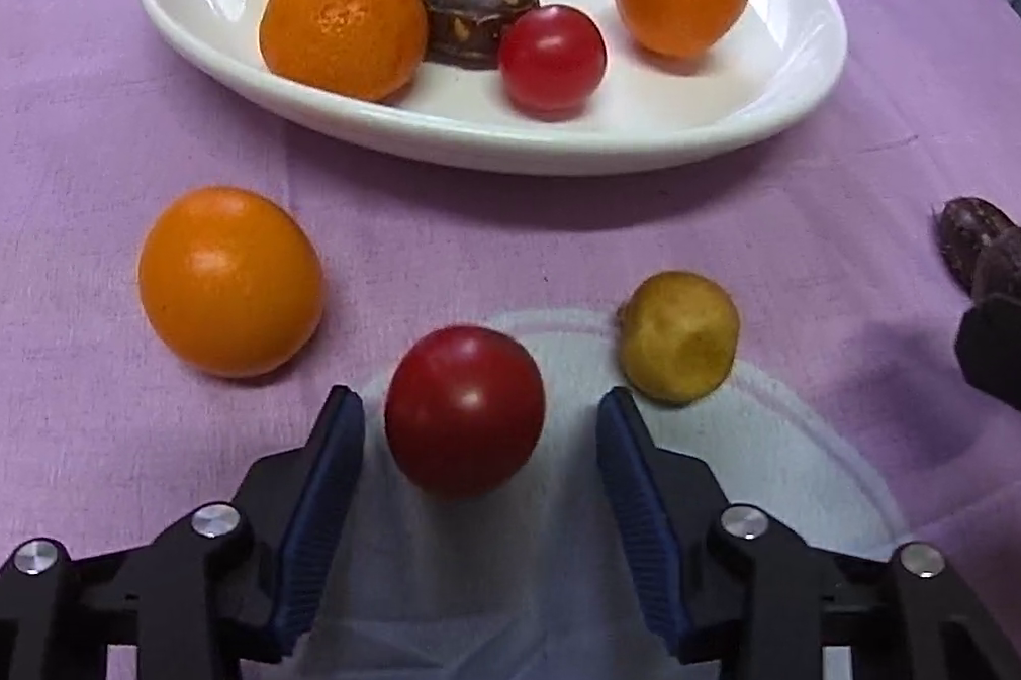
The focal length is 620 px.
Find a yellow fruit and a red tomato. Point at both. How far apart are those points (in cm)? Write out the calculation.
Yellow fruit: pixel (678, 336), depth ≈ 11.9 cm
Red tomato: pixel (465, 410), depth ≈ 10.2 cm
Gap across the image ≈ 4.3 cm
Depth gap = 11.9 − 10.2 = 1.7 cm
Total distance = √(gap across the image² + depth gap²) = √(4.3² + 1.7²) = 4.6 cm
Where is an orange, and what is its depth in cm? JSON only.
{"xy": [229, 279], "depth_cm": 10.6}
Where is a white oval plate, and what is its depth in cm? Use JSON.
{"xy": [779, 101], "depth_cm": 14.8}
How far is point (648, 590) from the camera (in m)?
0.078
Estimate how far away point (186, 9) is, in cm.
16.4
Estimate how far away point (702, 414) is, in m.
0.132
